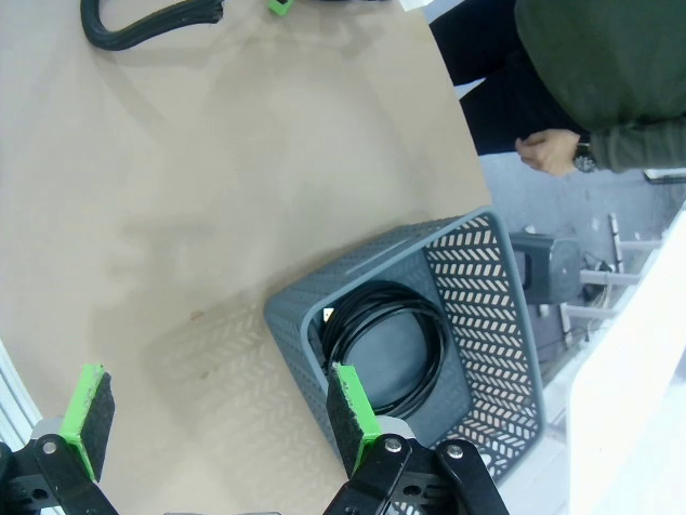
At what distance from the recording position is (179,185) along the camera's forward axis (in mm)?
366

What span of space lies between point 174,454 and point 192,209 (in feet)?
0.841

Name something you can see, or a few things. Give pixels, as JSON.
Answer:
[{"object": "coiled black cable", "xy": [385, 343]}, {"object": "basket", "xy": [473, 313]}]

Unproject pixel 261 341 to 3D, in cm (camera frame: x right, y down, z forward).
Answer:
(-7.7, 7.9, 36.2)

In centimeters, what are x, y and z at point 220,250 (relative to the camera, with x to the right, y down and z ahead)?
(-11.7, -0.7, 36.5)

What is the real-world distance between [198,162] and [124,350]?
0.667 feet

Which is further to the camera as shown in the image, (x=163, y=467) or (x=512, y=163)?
(x=512, y=163)

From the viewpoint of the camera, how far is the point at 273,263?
0.366 meters

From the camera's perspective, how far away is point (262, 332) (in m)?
0.363

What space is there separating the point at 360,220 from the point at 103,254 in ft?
0.849

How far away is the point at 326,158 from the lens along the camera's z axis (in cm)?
37.1

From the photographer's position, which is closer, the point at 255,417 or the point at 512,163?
the point at 255,417

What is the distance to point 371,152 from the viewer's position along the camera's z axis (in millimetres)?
373

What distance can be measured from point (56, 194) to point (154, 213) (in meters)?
0.109

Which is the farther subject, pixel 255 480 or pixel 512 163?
pixel 512 163

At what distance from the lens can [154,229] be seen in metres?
0.363

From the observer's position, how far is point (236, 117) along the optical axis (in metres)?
0.371

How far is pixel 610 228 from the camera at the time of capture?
1.733 m
